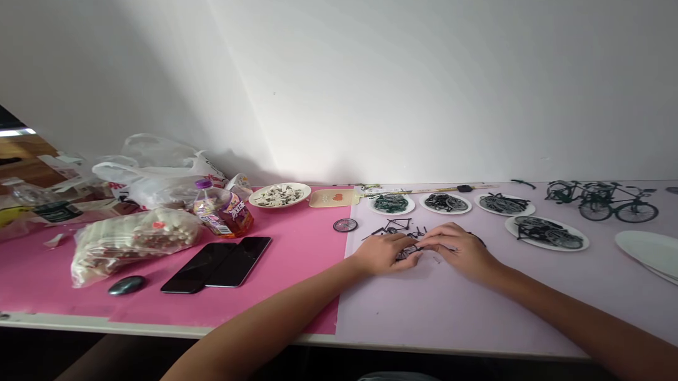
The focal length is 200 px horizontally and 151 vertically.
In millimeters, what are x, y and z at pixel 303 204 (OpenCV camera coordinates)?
(-119, 64, 679)

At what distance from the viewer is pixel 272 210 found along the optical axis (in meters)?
0.663

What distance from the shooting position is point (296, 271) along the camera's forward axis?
40.6 centimetres

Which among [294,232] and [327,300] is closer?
[327,300]

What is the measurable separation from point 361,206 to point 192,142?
699mm

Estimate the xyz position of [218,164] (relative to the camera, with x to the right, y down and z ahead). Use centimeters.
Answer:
(-48.1, -13.3, 83.4)

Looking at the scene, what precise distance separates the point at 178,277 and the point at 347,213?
0.508m

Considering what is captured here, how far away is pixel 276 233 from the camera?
53.7 cm

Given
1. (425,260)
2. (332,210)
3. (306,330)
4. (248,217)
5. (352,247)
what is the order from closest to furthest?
(306,330) < (425,260) < (352,247) < (248,217) < (332,210)

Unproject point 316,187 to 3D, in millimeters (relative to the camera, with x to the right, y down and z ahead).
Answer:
(-89, -15, 811)

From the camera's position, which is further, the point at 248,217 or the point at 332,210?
the point at 332,210

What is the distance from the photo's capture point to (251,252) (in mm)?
583

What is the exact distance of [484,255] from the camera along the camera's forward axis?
0.298 meters

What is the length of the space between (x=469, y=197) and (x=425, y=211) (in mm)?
181

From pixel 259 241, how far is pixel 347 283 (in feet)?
1.238

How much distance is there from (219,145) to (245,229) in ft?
1.564

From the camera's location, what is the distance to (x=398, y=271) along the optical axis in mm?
336

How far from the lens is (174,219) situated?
495mm

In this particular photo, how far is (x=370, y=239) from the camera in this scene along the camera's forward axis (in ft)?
1.231

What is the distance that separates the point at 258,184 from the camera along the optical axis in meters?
0.868

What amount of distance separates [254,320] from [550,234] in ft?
2.060

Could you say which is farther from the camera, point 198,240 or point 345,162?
point 345,162

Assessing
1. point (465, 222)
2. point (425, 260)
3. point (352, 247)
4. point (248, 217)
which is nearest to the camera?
point (425, 260)
